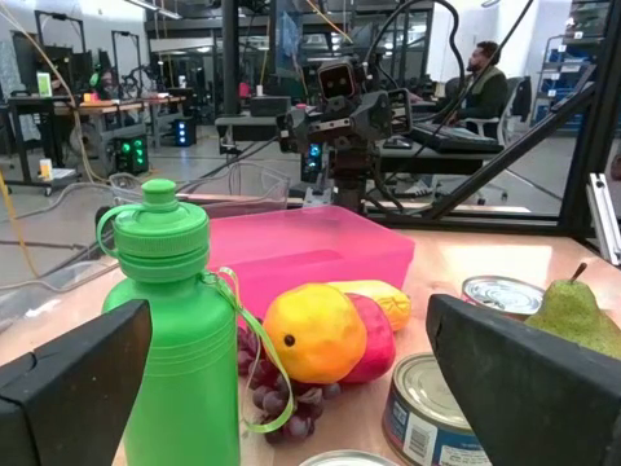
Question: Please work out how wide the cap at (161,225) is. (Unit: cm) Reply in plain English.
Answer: 4.7 cm or so.

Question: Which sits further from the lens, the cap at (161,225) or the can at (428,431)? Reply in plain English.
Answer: The can, it's more distant.

